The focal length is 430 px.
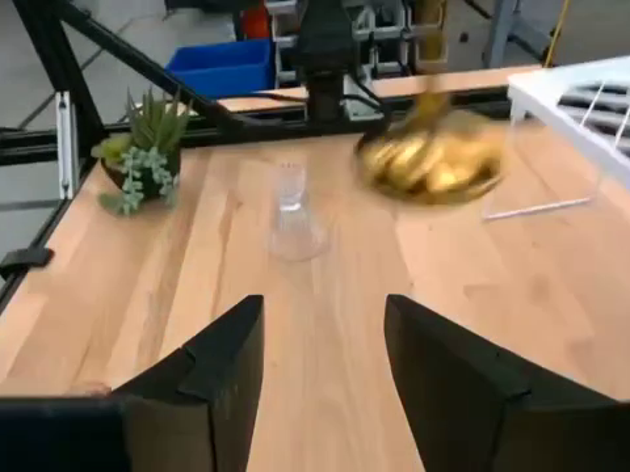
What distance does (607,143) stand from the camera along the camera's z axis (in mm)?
306

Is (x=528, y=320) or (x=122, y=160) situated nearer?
(x=528, y=320)

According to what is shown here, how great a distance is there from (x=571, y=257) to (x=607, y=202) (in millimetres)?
110

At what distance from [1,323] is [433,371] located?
477 mm

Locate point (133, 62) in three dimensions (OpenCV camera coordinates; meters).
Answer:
(-0.246, -0.235, 0.553)

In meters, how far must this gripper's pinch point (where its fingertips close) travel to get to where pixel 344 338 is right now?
0.277

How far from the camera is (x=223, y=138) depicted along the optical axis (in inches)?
25.35

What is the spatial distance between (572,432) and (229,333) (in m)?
0.055

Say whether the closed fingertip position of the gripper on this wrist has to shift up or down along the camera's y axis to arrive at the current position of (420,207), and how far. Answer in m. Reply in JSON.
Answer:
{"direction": "up", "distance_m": 0.052}

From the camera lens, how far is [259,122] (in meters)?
0.641

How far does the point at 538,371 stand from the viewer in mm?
68

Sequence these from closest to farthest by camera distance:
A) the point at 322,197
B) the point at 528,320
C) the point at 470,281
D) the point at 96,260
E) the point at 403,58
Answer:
the point at 528,320, the point at 470,281, the point at 96,260, the point at 322,197, the point at 403,58

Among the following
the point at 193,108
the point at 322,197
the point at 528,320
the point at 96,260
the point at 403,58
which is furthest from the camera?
the point at 403,58

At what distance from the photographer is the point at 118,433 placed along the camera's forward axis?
0.111 ft

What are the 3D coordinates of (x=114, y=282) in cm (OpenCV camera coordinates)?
(-21.7, 5.0, 44.1)

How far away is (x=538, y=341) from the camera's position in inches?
14.37

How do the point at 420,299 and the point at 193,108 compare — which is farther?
the point at 193,108

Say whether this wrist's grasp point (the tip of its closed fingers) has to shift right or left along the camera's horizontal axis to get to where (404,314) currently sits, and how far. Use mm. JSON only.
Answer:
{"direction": "right", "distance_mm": 17}

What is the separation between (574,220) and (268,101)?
1.640ft

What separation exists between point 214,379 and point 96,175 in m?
0.640

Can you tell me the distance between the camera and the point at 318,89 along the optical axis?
610mm

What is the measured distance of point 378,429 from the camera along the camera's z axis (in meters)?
0.316

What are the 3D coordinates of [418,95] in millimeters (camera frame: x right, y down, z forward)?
(163, -227, 696)

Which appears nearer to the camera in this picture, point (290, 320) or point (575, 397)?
point (575, 397)

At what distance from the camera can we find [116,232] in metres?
0.505

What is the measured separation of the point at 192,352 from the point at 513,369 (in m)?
0.052

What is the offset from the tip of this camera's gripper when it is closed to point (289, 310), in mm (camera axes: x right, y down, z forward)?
(-27, 52, 294)
